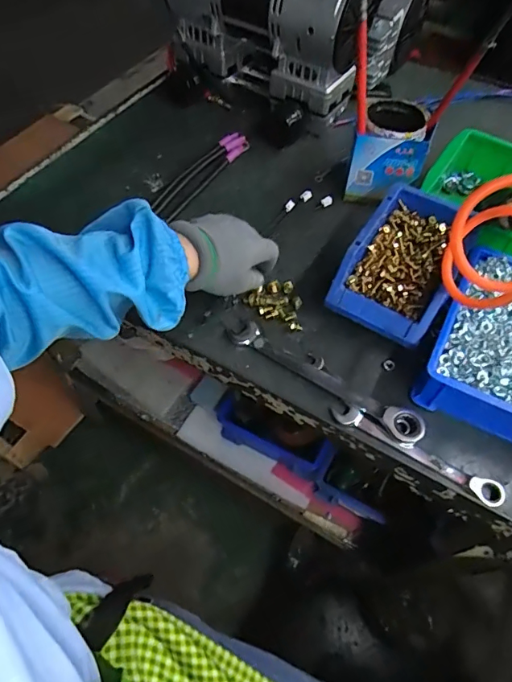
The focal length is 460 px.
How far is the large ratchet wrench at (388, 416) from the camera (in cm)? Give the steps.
Edges: (226, 333), (419, 441)
Real size parallel to the image plane ≈ 23.7 cm
Apparent size = √((419 − 226)² + (441 − 333)²) = 221 px
Distance from the camera = focal length × real size ÷ apparent size = 460 × 23.7 ÷ 221 = 49.3 cm
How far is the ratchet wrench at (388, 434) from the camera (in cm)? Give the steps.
Edges: (331, 407), (503, 504)
Real size parallel to the image plane ≈ 19.4 cm
Apparent size = √((503 − 331)² + (504 − 407)²) = 197 px
Distance from the camera = focal length × real size ÷ apparent size = 460 × 19.4 ÷ 197 = 45.3 cm
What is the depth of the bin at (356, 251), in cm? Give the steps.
Edges: (436, 196), (369, 329)
Real size parallel to the image plane ≈ 17.5 cm
Apparent size = √((436 − 369)² + (329 − 196)²) = 149 px
Distance from the camera = focal length × real size ÷ apparent size = 460 × 17.5 ÷ 149 = 54.0 cm
